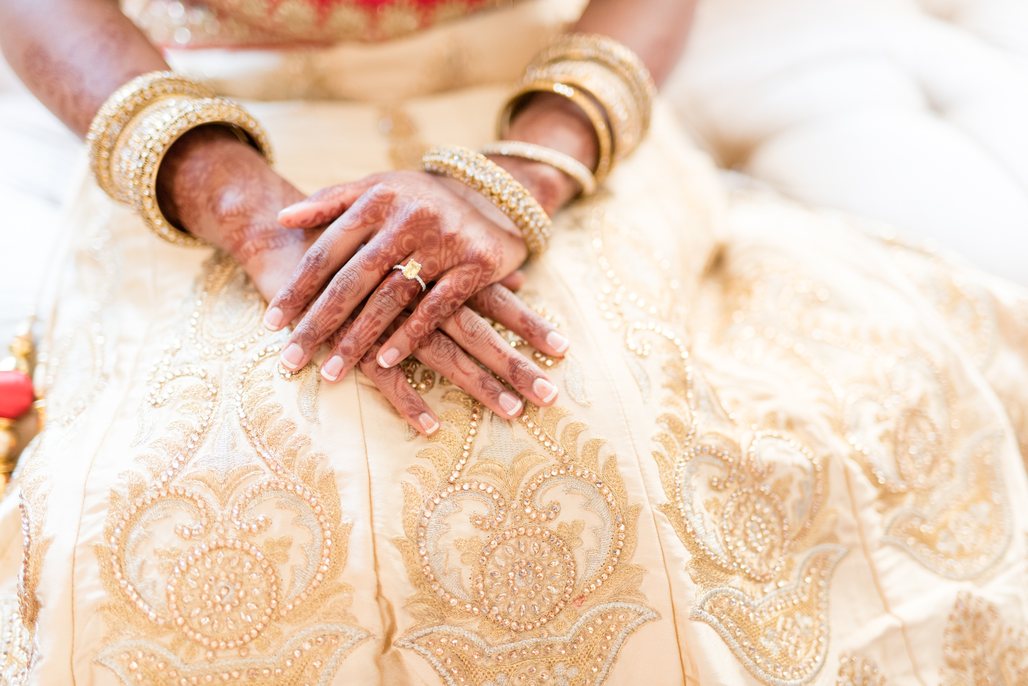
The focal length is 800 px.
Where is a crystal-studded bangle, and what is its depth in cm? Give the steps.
Location: (156, 143)
Opposite edges: (119, 196), (228, 100)
Size in the image = √((228 - 119)² + (196 - 100)²) = 145 px
Real size ≈ 6.5 cm
Distance from the camera = focal length · real size / size in the image = 800 · 6.5 / 145 = 35.9 cm
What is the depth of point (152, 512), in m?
0.289
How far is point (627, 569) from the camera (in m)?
0.298
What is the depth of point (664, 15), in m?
0.454
